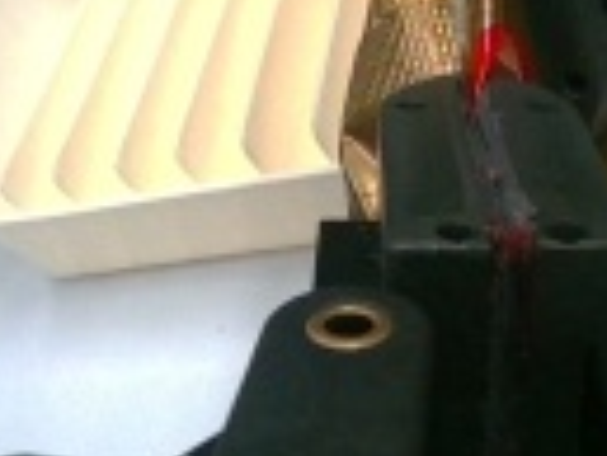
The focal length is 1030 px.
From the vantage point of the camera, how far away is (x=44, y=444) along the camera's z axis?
0.38 metres

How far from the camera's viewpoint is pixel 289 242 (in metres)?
0.37

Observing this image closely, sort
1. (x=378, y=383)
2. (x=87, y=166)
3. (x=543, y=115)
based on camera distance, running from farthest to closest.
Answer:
1. (x=87, y=166)
2. (x=543, y=115)
3. (x=378, y=383)

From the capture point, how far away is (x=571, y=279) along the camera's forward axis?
7.9cm

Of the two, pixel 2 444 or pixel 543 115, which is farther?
pixel 2 444

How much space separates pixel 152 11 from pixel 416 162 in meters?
0.35

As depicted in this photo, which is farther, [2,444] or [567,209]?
[2,444]

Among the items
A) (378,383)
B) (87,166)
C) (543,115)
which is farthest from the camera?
(87,166)

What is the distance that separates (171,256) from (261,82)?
8.2 cm

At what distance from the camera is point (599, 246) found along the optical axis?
78mm

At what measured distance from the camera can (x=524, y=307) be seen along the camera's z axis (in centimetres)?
8.0

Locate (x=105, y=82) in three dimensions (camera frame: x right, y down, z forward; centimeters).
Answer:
(-7.4, -5.6, 38.9)

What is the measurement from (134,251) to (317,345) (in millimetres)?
323

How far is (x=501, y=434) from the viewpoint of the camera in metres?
0.09

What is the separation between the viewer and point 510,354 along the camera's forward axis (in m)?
0.08

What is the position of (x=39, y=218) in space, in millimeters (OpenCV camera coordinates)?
(-93, -4, 372)

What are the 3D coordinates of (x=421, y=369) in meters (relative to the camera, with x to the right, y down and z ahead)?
(0.008, 0.009, 0.070)

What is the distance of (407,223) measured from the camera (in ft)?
0.27

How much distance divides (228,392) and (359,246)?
10.48 inches

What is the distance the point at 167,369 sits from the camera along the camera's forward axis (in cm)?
37.1

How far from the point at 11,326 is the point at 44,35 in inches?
4.85
